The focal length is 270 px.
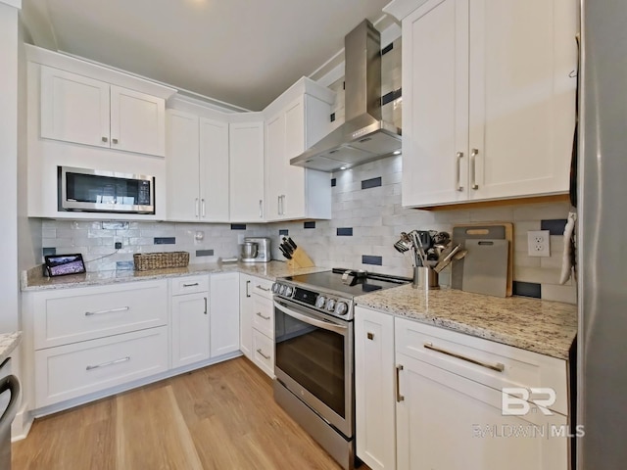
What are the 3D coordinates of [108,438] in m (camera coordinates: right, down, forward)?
(-1.25, 1.24, 1.64)

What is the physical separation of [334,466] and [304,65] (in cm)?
296

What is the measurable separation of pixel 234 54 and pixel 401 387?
266cm

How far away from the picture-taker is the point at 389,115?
2.03m

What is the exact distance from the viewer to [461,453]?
39.4 inches

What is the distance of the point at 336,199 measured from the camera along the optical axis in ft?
8.08

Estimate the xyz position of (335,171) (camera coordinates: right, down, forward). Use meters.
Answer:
(0.20, -0.58, 2.47)

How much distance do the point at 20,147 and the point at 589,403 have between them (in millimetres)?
2921

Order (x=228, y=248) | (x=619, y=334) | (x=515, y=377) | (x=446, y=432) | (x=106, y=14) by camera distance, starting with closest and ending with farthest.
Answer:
(x=619, y=334)
(x=515, y=377)
(x=446, y=432)
(x=106, y=14)
(x=228, y=248)

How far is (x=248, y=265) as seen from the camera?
2850mm

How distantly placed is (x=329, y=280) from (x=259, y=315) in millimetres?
768

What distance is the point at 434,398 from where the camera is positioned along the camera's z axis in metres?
1.08

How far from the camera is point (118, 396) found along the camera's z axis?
81.4 inches

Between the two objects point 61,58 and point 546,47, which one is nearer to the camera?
point 546,47

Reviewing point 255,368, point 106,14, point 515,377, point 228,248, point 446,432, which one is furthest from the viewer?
point 228,248

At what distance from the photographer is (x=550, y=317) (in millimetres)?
1028

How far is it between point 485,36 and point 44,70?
2.80 metres

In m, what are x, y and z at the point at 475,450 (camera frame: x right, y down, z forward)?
(0.58, 0.77, 0.96)

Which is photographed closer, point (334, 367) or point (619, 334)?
point (619, 334)

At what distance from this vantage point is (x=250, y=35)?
205cm

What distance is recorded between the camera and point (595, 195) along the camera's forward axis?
626 mm

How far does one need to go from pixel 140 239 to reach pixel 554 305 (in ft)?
10.4

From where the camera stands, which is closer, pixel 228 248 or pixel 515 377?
pixel 515 377
